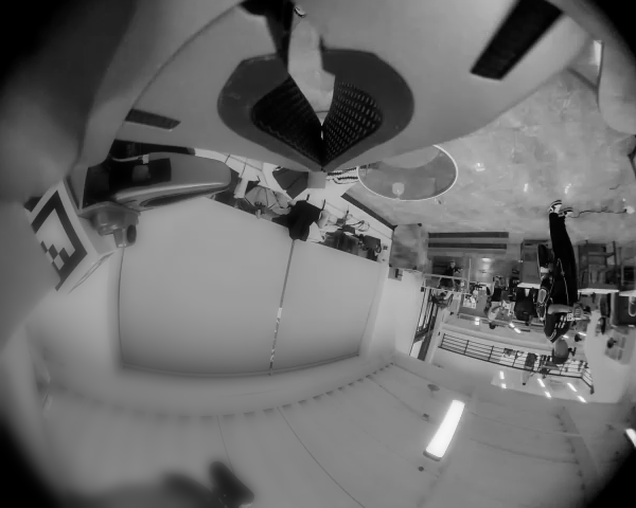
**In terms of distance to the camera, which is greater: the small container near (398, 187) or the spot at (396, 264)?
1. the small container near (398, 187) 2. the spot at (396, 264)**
2

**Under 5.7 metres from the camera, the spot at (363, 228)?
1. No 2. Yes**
2

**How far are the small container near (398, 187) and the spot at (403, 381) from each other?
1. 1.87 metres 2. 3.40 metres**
2

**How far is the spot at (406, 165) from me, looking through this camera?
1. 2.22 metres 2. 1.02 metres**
2

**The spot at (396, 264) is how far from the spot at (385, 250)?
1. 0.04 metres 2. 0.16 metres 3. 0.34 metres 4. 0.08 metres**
3

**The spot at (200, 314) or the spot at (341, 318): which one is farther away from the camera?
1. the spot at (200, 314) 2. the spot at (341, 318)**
2

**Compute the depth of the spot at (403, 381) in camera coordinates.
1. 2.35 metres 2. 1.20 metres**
1

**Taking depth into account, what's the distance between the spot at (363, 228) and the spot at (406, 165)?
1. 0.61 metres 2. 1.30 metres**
2

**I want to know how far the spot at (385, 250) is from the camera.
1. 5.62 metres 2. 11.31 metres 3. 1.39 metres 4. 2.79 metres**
4

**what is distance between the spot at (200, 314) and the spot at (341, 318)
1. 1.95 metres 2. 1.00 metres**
1

